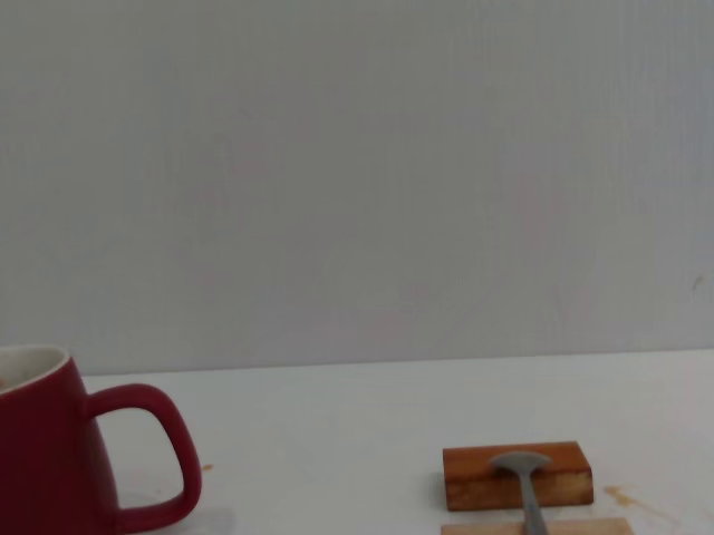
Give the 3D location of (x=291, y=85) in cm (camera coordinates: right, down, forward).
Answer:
(-4.8, -12.2, 44.9)

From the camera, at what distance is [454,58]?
0.435 metres

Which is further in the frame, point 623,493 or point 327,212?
point 327,212

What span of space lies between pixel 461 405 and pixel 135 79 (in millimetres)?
303

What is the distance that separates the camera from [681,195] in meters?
0.444

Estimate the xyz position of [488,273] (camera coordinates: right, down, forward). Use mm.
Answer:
(86, 3, 472)

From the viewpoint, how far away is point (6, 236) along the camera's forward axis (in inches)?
19.82

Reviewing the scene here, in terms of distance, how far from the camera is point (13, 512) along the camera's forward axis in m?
0.229

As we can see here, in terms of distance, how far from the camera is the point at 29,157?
48.2 cm

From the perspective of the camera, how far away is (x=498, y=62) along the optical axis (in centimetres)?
43.3

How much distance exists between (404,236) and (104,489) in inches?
10.50

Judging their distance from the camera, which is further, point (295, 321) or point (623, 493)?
point (295, 321)

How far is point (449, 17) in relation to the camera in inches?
16.84

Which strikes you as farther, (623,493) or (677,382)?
(677,382)

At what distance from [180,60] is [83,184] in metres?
0.115

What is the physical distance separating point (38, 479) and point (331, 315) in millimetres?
275

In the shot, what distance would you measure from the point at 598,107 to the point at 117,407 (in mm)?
338

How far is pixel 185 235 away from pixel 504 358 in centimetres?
24.5

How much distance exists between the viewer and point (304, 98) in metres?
0.451

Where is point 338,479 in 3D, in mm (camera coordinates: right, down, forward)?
(-13, 103, 332)

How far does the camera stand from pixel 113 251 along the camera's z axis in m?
0.497
